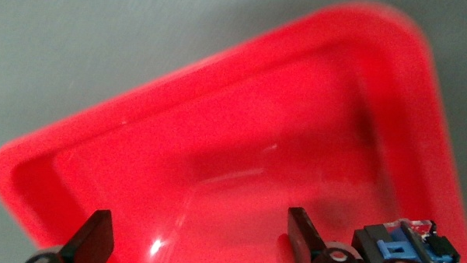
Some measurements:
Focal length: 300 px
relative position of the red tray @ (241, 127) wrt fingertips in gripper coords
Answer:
2.3 cm to the right, 5.3 cm up and 2.5 cm forward in the gripper frame.
